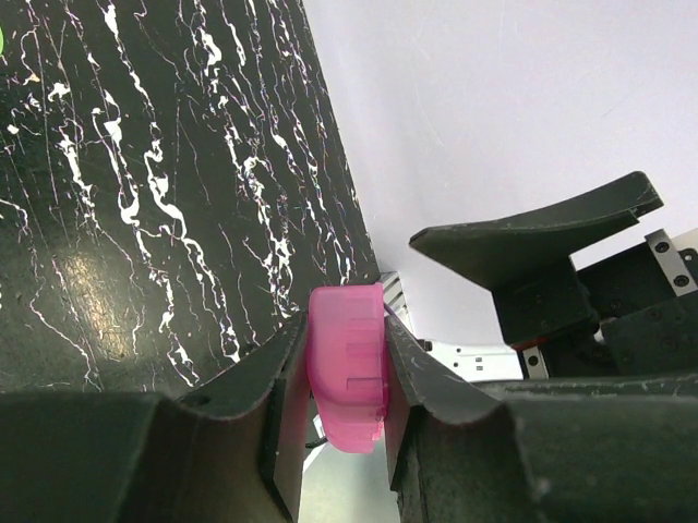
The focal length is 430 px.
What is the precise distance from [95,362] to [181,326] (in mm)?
86

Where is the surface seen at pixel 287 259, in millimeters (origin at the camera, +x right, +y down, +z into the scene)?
(-84, -7, 565)

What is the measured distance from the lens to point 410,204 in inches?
31.42

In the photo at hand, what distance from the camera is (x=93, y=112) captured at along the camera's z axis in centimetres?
36.3

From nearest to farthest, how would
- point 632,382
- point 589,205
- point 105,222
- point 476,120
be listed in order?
point 632,382 < point 589,205 < point 105,222 < point 476,120

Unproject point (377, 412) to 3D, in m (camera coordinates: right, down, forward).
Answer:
(0.008, 0.042, 0.123)

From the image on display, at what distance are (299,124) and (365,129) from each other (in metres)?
0.19

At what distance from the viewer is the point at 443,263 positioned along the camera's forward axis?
0.760 feet

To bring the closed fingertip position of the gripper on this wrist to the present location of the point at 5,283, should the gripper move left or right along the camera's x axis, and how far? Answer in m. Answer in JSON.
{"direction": "left", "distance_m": 0.237}

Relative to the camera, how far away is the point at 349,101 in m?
0.78

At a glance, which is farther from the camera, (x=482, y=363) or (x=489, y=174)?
(x=489, y=174)

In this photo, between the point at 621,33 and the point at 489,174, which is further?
the point at 489,174

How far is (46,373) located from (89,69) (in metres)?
0.26

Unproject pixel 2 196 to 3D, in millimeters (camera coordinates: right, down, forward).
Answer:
(-246, -49, 297)

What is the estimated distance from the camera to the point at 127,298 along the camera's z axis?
36.6cm

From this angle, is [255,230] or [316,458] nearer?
[255,230]

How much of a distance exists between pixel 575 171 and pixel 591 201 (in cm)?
51.6

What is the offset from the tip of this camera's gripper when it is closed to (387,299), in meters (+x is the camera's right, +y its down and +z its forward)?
(0.072, 0.045, 0.659)

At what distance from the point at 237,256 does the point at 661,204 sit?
0.40 m

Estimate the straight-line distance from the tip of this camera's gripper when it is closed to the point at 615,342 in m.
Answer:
0.14

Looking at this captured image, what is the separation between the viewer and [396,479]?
9.2 cm

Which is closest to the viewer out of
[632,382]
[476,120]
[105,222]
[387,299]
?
[632,382]

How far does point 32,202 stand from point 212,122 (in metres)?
0.22

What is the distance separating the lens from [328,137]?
70.5 cm

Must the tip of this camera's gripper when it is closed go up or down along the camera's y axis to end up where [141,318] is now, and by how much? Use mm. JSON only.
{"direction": "down", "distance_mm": 28}

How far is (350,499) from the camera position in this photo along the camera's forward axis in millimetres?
612

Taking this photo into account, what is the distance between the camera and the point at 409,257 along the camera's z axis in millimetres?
837
